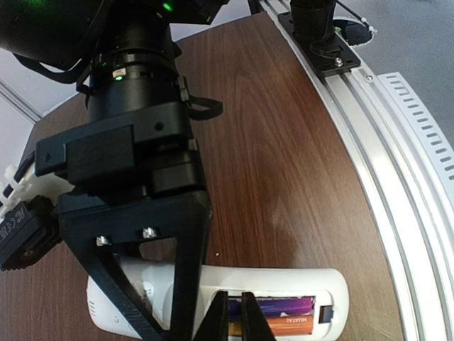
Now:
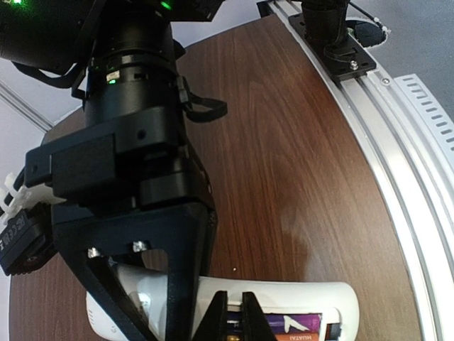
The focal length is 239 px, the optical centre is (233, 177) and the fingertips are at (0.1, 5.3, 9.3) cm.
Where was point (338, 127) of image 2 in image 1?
[321, 120]
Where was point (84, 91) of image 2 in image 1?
[87, 87]
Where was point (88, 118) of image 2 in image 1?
[93, 112]
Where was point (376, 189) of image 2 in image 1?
[356, 179]
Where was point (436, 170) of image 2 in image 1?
[416, 163]
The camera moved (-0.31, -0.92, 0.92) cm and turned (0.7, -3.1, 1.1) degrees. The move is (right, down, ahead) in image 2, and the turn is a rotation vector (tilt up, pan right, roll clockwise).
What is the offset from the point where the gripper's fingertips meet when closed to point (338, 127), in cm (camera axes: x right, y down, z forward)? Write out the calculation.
Match in image 1: (321, 120)
Lens distortion: too large to triangulate
Depth ≈ 24.5 cm
Right of the camera ≈ 11.8 cm
Down from the camera ≈ -5.6 cm
Offset = (right, down, depth) − fingertips = (11.8, -5.6, 24.5) − (0.1, 5.3, 9.3) = (11.7, -10.9, 15.2) cm
Between the fingers? no
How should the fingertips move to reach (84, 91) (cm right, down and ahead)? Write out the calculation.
Match in image 1: (87, 87)
Lens distortion: too large to triangulate
Depth ≈ 10.6 cm
Right of the camera ≈ -8.0 cm
Down from the camera ≈ -4.6 cm
Offset = (right, down, depth) − fingertips = (-8.0, -4.6, 10.6) − (0.1, 5.3, 9.3) = (-8.1, -9.9, 1.3) cm
Between the fingers? no
